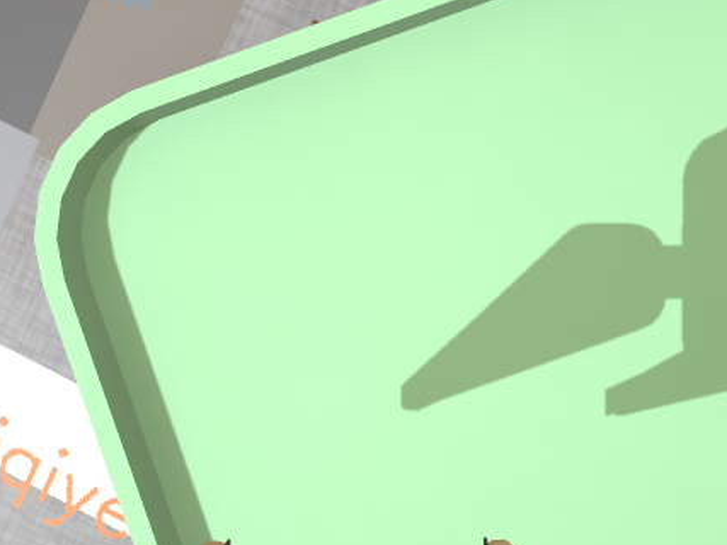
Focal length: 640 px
How far away from the viewer does point column 583, row 424 sit in millimetres? Just the number.

157

How distant is point column 319, row 384 from the tray located at column 545, row 292 in millimetres? Just the number.

62

Depth estimate for point column 584, row 106, please. I need it in millimetres. Just the number.

150

Would the tray located at column 545, row 292 be more than 120 millimeters from the camera in this shot?

yes

Please tell me the depth of point column 406, row 384 as seen from the camera. I need it in millimetres. Just the number.

162

